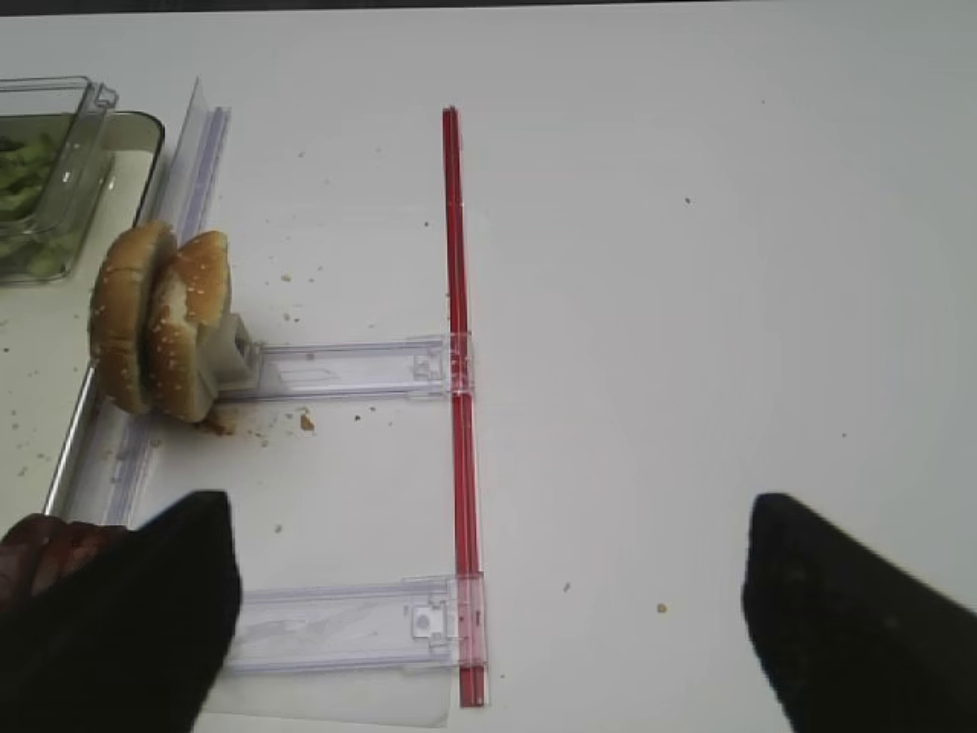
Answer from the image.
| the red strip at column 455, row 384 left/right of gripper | left |
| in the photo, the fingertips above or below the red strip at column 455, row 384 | below |
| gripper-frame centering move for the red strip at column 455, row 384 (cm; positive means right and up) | -1.8, -9.3 |
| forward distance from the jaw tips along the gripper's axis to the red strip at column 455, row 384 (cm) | 26.4 |
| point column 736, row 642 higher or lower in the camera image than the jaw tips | lower |
